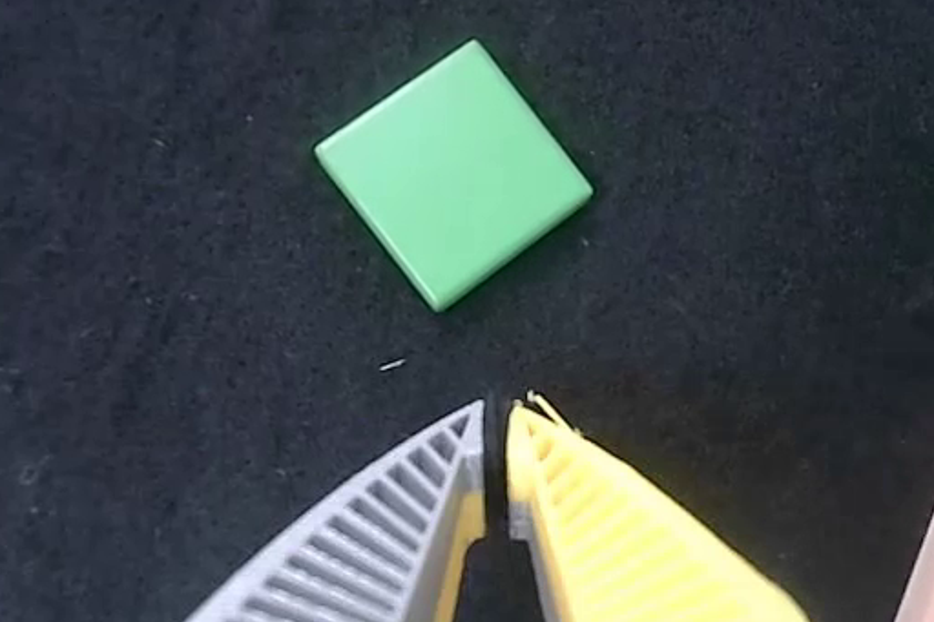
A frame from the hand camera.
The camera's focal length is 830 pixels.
Quick one: is the green square near column 453, row 177 under 2.1cm wide? True or false?
Answer: False.
How far is the green square near column 453, row 177 from where the picture was taken?
Answer: 14.4cm or so.
